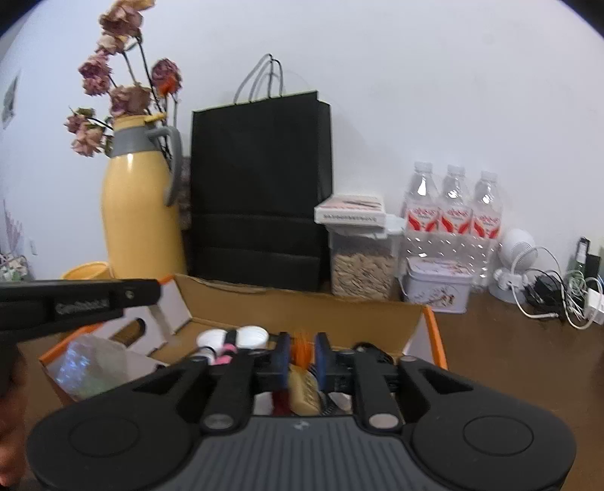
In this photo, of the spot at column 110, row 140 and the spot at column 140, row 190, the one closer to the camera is the spot at column 140, row 190.
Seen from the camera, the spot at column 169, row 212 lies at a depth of 16 in.
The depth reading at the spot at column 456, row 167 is 16 in.
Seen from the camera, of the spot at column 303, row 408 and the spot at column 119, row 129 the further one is the spot at column 119, row 129.
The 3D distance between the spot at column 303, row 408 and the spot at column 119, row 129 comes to 18 in.
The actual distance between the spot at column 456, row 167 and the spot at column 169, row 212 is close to 19 in.
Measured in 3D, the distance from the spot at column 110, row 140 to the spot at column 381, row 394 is 25 in.
